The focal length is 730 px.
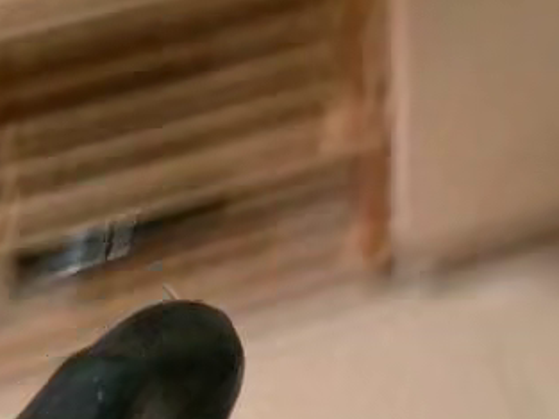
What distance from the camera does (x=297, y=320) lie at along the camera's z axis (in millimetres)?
833

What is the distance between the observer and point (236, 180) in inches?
32.89

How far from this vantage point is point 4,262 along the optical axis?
0.877 meters

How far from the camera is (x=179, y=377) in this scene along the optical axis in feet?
0.264

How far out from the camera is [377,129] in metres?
0.733

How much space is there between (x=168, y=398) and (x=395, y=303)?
76.3 cm

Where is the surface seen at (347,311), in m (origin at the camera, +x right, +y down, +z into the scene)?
(0.078, 0.116, 0.827)

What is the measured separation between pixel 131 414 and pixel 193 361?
16 millimetres

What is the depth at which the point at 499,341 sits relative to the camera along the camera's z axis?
78.2 centimetres

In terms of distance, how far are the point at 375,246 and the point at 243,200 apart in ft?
0.533

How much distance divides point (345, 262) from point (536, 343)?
23.9 cm

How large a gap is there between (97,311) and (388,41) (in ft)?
1.611

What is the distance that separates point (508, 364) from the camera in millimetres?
769

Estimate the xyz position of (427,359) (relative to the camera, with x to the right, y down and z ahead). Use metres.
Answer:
(0.164, 0.166, 0.787)

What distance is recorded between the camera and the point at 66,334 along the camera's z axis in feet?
2.885

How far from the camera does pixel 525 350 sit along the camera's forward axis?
0.772m

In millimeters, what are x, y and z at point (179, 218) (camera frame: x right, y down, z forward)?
(-111, 12, 862)

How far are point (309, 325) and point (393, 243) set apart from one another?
0.457 feet
